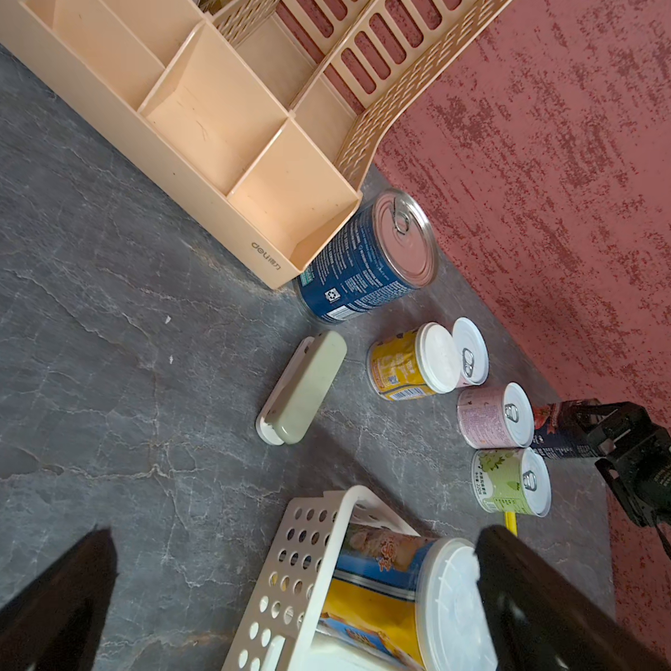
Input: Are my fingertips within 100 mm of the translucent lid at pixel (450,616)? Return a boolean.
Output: false
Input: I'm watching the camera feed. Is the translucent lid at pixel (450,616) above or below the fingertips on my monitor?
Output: below
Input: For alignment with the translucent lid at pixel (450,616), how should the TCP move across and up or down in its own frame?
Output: right: 78 mm and down: 117 mm
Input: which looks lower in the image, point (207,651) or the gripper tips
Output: point (207,651)
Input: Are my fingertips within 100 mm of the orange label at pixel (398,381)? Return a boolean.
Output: false
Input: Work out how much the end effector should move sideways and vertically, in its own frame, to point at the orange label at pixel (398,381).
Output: right: 106 mm and down: 129 mm
